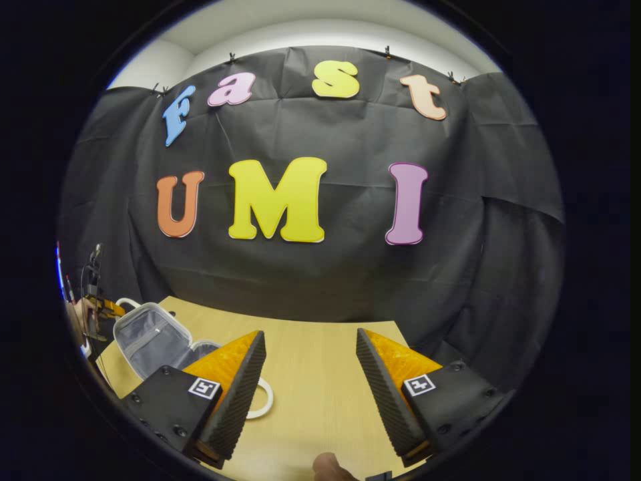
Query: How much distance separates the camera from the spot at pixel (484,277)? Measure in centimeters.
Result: Somewhere near 81.5 centimeters.
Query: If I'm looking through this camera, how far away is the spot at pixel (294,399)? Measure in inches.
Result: Its depth is about 16.6 inches.
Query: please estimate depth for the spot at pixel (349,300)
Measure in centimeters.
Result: It's about 80.8 centimeters away.
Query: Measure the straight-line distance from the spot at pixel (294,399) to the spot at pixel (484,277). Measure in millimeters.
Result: Approximately 976 millimeters.
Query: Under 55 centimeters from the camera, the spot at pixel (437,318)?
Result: no
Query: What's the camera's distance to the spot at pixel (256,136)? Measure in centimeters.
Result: That's 71.7 centimeters.
